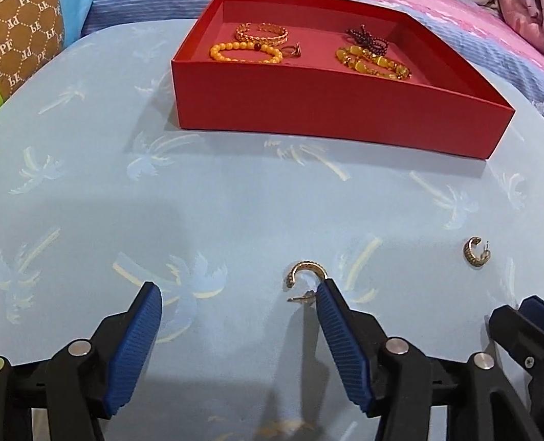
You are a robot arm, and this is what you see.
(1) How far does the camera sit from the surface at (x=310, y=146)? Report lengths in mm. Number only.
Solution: 193
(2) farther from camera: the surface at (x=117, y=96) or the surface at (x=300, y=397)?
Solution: surface at (x=117, y=96)
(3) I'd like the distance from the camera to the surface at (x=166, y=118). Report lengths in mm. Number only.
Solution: 200
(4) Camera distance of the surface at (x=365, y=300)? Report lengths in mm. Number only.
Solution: 135
